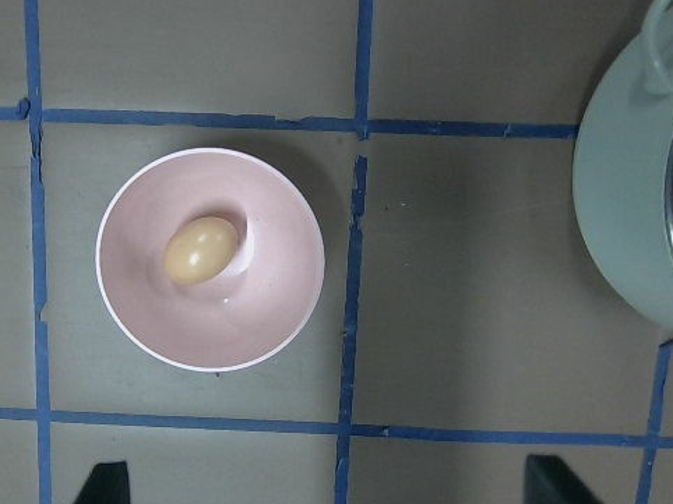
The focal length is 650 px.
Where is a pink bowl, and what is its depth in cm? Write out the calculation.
Pixel: (226, 323)
Opposite edges: (130, 179), (290, 339)
Apparent size = √((290 − 130)² + (339 − 179)²) = 226 px
Physical size ≈ 15.1 cm
Depth = focal length × physical size ÷ apparent size = 650 × 15.1 ÷ 226 = 43.4 cm
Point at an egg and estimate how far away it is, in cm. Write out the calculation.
Pixel: (201, 249)
Opposite edges: (171, 279), (228, 222)
Apparent size = √((228 − 171)² + (279 − 222)²) = 81 px
Physical size ≈ 5.7 cm
Depth = focal length × physical size ÷ apparent size = 650 × 5.7 ÷ 81 = 45.7 cm
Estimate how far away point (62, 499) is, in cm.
53.1
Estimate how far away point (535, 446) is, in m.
0.508
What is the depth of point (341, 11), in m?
0.453
